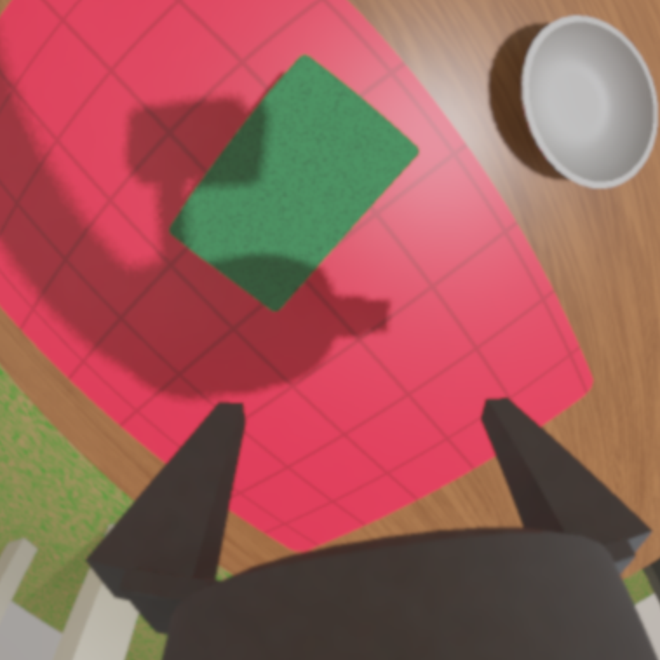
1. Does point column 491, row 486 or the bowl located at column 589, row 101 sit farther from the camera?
point column 491, row 486
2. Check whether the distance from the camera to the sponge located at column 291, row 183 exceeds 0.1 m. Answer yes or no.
yes
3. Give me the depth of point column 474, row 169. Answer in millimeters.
177 mm
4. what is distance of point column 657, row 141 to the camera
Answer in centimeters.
16.4 cm
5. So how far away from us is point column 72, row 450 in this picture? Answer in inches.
51.6 in
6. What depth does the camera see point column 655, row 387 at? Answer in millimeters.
244 mm
